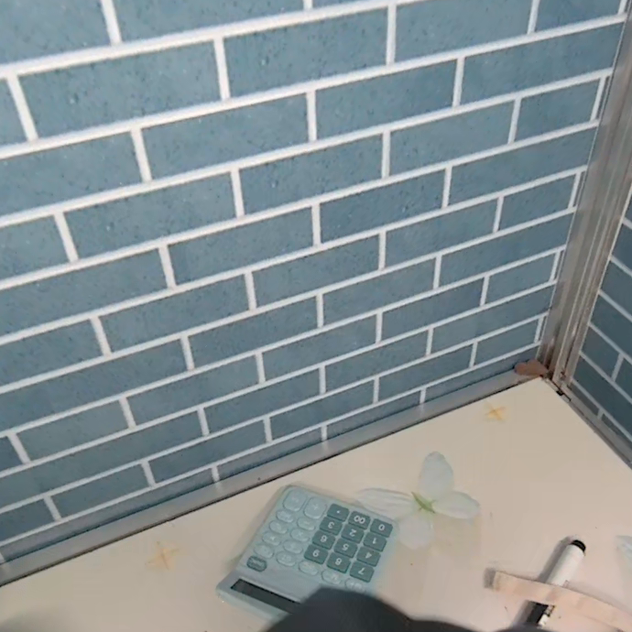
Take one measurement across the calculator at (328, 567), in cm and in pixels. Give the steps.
Real size ≈ 12.1 cm
Edges: (254, 535), (374, 587)
Apparent size = √((374 − 254)² + (587 − 535)²) = 131 px
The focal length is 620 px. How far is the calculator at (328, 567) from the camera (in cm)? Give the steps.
Depth = focal length × real size ÷ apparent size = 620 × 12.1 ÷ 131 = 57.3 cm
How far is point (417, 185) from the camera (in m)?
0.534
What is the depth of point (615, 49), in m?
0.518
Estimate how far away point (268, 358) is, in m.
0.591
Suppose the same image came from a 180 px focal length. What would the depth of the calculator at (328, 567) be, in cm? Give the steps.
Depth = focal length × real size ÷ apparent size = 180 × 12.1 ÷ 131 = 16.6 cm
